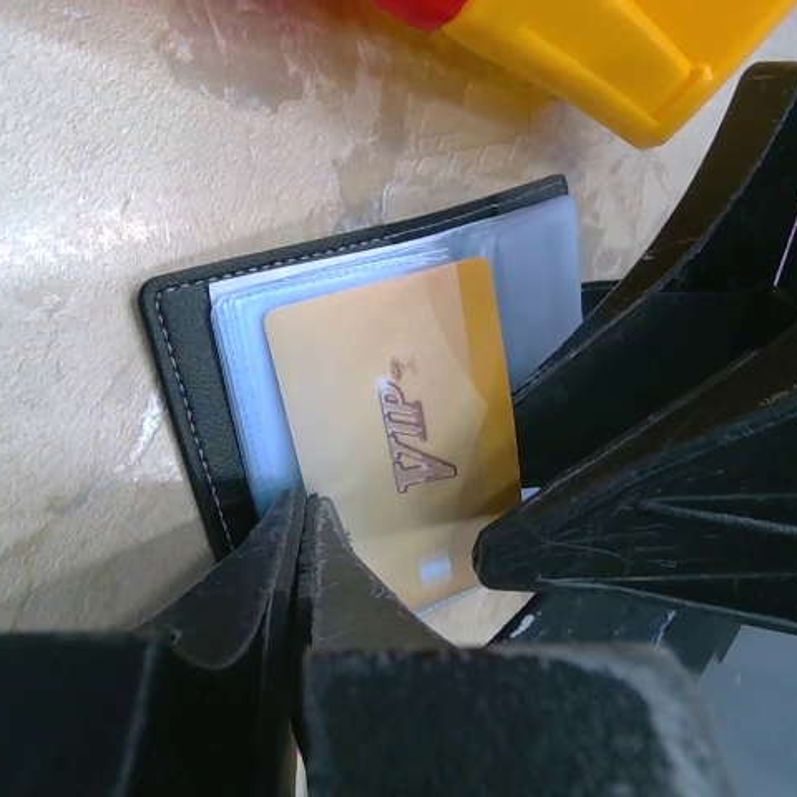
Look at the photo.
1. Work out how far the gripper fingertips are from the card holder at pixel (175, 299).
5.5 cm
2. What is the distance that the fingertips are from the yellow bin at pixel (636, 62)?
16.4 cm
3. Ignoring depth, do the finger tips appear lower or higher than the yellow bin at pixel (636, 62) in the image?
lower
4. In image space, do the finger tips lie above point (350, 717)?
yes
